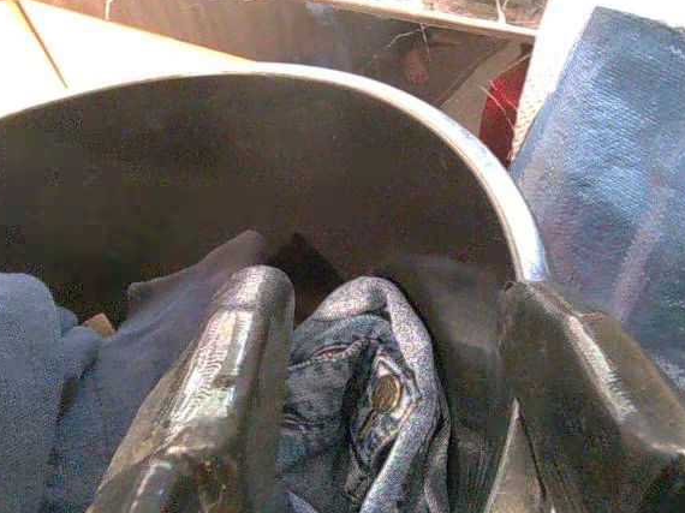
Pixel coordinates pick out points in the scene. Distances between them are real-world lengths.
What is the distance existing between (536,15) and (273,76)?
28.9cm

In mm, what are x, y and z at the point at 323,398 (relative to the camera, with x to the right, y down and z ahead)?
(-9, 69, 239)

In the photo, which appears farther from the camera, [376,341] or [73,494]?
[376,341]

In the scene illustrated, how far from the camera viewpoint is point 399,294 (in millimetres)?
256

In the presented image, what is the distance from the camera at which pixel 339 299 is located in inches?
10.61

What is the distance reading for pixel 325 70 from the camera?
226 millimetres

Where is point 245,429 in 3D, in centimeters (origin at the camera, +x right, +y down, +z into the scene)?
(-1.2, 2.2, 6.2)

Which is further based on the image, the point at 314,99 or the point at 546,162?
the point at 546,162

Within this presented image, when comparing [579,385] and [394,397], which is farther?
[394,397]

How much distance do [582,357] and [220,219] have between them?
0.849 feet

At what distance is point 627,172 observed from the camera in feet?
0.969

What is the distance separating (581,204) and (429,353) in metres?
0.177

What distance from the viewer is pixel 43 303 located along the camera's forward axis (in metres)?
0.174

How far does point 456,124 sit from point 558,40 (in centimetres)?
19.9

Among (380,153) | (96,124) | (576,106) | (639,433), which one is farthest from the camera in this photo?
(576,106)

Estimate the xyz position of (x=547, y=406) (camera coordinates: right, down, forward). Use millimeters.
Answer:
(34, 25, 80)

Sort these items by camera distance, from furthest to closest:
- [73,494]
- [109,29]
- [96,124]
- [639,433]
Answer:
[109,29] → [96,124] → [73,494] → [639,433]

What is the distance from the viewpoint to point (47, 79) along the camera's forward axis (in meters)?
1.029

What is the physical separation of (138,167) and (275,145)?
0.281 ft

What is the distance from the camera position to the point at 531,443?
0.088 metres

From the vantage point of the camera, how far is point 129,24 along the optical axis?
2.574ft

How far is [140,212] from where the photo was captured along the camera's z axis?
298mm

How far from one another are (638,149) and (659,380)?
27.1cm
